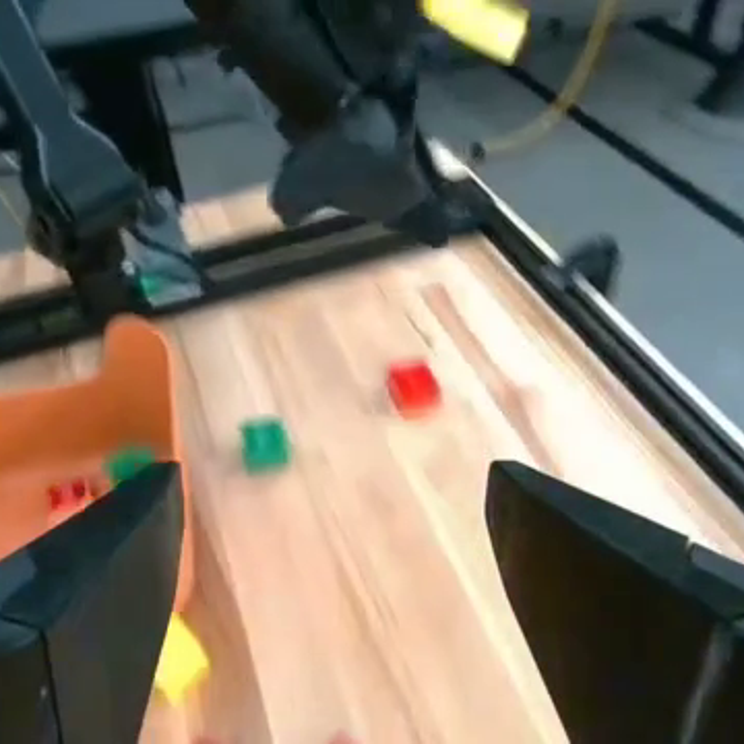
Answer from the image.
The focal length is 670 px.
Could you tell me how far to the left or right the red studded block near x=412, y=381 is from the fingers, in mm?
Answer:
About 89 millimetres right, I think.
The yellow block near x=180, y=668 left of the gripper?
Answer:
yes
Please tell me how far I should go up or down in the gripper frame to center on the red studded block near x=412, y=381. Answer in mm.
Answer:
Move the gripper 129 millimetres down.
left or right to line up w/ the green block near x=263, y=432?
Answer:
Left.
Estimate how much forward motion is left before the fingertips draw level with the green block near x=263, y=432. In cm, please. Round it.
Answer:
Roughly 34 centimetres.
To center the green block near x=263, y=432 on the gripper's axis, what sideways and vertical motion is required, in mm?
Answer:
In the end effector's frame, pointing the fingers straight at the green block near x=263, y=432 calls for a shift of 23 millimetres left and 155 millimetres down.
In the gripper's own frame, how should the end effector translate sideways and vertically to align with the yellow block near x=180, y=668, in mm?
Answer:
It's 66 millimetres left and 228 millimetres down in the gripper's frame.
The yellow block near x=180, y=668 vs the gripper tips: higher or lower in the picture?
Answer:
The yellow block near x=180, y=668 is lower in the picture.
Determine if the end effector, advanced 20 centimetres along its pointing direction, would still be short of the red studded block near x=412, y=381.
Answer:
yes
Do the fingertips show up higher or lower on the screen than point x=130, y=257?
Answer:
The fingertips are lower in the photo.
